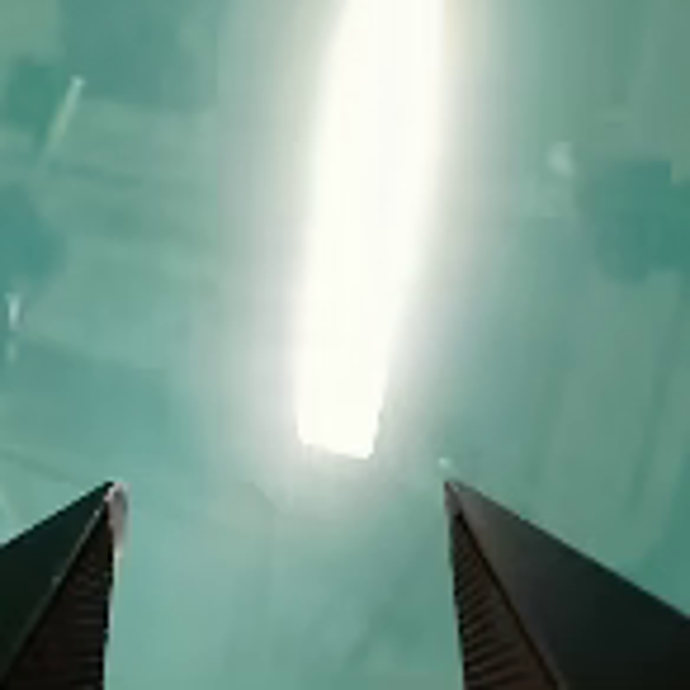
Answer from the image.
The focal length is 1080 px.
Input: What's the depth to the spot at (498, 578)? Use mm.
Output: Approx. 154 millimeters.
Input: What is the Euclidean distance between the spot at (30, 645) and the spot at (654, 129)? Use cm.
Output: Approx. 22.4 centimeters.
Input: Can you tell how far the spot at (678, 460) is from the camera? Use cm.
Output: Approx. 30.6 centimeters.
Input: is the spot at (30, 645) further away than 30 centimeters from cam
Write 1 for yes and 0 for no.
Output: 0
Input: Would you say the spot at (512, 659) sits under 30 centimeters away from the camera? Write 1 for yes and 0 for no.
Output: 1
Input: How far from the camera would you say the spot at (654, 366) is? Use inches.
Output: Approx. 11.9 inches.
